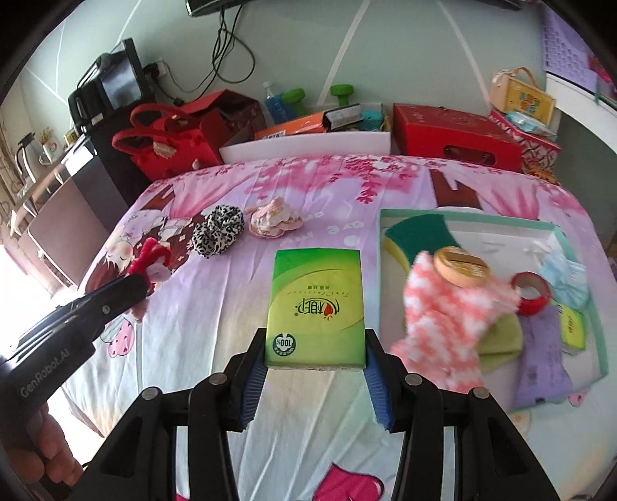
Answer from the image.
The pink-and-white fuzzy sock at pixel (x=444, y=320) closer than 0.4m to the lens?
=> Yep
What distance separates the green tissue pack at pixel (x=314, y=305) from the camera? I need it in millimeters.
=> 111mm
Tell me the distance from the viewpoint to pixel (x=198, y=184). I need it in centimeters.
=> 46.5cm
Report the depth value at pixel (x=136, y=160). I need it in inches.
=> 19.5in
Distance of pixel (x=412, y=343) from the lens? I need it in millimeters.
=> 149mm
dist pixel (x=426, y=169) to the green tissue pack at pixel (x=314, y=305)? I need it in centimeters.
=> 38.6cm
